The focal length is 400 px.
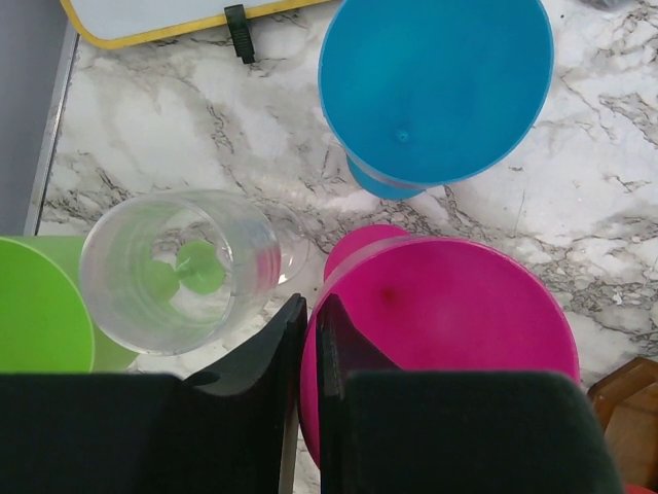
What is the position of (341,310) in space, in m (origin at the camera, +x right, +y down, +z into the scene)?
(0.003, 0.018, 0.124)

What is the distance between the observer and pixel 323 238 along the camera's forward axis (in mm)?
315

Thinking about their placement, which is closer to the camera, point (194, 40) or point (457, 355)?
point (457, 355)

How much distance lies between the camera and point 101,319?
0.14 m

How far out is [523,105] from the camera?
148 mm

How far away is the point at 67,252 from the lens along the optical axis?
166 mm

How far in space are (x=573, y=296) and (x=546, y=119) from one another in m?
0.14

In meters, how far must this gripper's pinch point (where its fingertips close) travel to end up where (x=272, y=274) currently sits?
0.06

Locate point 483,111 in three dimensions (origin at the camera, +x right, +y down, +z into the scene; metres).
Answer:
(0.065, -0.060, 0.172)

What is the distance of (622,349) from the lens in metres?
0.31

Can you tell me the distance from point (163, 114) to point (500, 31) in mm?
254

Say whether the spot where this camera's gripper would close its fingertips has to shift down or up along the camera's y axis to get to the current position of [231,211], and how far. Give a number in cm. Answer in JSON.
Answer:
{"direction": "up", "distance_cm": 3.5}

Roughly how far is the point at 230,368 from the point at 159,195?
84 mm

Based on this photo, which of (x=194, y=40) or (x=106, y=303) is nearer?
(x=106, y=303)

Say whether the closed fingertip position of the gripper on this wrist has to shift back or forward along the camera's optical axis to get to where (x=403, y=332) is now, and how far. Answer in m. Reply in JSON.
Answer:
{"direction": "forward", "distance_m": 0.025}

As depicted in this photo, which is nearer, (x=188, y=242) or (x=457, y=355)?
(x=457, y=355)

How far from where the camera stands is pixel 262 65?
307mm

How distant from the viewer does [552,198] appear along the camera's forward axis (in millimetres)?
303

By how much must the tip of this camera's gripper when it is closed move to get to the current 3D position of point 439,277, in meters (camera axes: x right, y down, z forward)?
(0.051, -0.008, 0.016)

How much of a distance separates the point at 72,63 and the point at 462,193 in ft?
1.07

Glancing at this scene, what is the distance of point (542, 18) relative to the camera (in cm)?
13.9

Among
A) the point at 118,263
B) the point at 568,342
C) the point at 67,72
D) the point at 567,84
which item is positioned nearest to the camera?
the point at 568,342

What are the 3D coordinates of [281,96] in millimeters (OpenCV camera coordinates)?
(-40, -120, 308)

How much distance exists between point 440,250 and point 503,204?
0.18 meters

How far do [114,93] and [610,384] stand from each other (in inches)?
17.59

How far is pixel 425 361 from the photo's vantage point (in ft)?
0.55

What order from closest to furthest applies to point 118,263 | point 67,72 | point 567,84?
point 118,263, point 567,84, point 67,72
